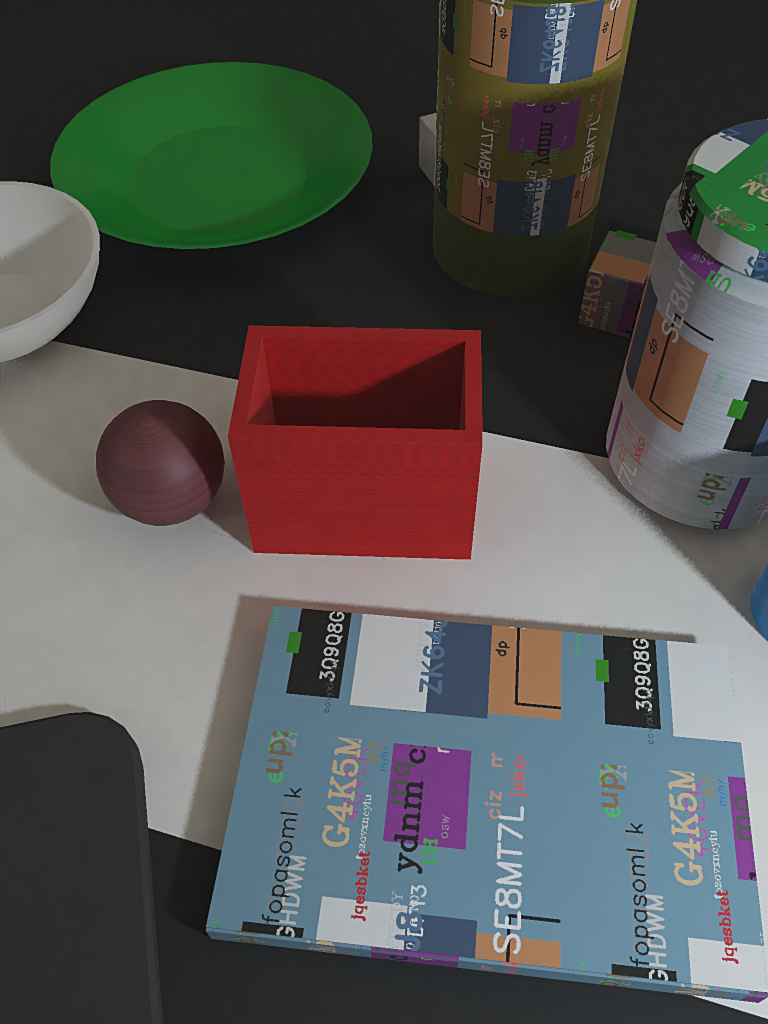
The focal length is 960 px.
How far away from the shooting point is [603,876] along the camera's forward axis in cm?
32.5

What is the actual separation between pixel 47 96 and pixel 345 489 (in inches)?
16.98

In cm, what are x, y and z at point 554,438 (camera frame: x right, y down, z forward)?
(8.1, -3.5, 45.7)

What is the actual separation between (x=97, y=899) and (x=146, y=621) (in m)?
0.114

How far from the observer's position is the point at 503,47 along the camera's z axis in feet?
1.347

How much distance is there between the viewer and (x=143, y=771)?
0.359 meters

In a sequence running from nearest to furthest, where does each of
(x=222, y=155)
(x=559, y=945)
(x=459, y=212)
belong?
1. (x=559, y=945)
2. (x=459, y=212)
3. (x=222, y=155)

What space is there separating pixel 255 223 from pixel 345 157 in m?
0.069

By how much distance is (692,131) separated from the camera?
606 millimetres

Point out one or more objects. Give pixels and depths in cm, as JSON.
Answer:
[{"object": "ball", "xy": [160, 462], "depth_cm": 38.9}, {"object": "bin", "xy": [359, 467], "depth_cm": 36.9}]

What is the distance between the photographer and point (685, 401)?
368mm

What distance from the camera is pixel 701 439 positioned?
14.84 inches

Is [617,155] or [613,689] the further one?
[617,155]

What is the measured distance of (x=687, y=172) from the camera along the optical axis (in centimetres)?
33.4

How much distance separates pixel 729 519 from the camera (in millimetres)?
411

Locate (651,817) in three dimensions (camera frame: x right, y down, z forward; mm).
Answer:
(94, 107, 336)

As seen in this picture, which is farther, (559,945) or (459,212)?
(459,212)

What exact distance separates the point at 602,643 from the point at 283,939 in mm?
161
